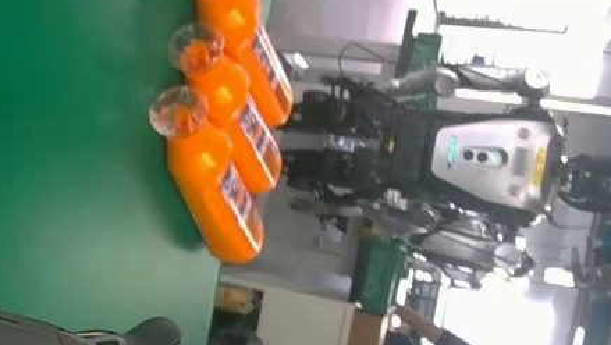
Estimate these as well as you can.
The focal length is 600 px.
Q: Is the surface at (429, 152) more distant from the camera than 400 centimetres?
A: No.
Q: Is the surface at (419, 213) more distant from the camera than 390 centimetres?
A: No.
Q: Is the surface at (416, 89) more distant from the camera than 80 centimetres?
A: Yes.
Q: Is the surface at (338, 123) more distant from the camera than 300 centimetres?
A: No.
